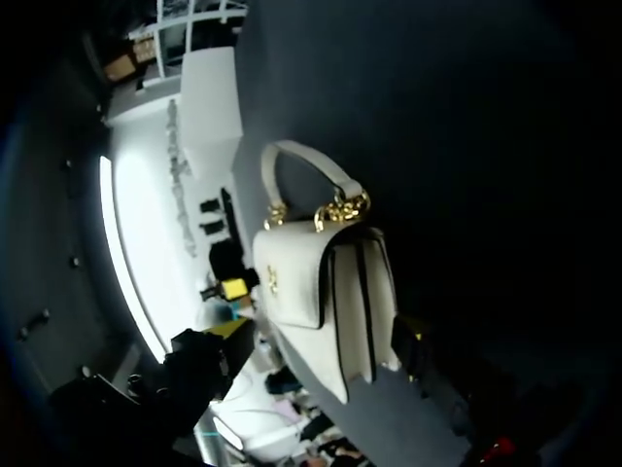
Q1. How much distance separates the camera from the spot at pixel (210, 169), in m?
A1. 0.57 m

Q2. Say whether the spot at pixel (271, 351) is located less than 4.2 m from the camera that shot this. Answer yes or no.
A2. yes

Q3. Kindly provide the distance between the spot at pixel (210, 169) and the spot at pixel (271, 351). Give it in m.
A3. 2.99 m

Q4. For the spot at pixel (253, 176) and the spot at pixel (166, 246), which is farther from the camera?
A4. the spot at pixel (166, 246)

